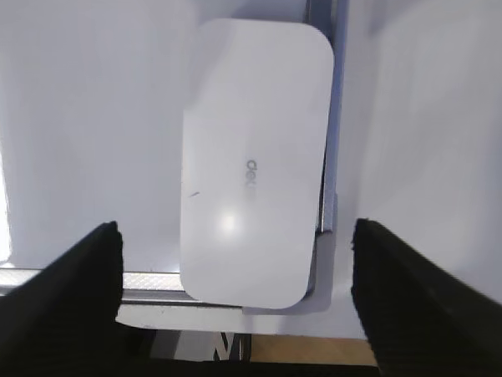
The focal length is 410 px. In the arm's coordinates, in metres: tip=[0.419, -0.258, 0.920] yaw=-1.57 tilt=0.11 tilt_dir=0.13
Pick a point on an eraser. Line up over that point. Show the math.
Eraser: at (251, 155)
Going straight down, the gripper lands at: (235, 177)
Gap right in the image: about 0.007 m
Gap up in the image: about 0.010 m
Image right, in the arm's axes = (cos(yaw), sin(yaw)) = (cos(-1.57), sin(-1.57)) = (0.001, -1.000)
Image up, in the arm's axes = (-sin(yaw), cos(yaw)) = (1.000, 0.001)
Move = gap right * image right + gap up * image up = 0.007 * (0.001, -1.000) + 0.010 * (1.000, 0.001) = (0.010, -0.007) m
Goal = tip + move = (0.419, -0.258) + (0.010, -0.007) = (0.429, -0.265) m
Distance to move = sqrt(0.010^2 + (-0.007)^2) = 0.012 m
Lined up to begin with (within 0.02 m)? 0.012 < 0.02, so yes
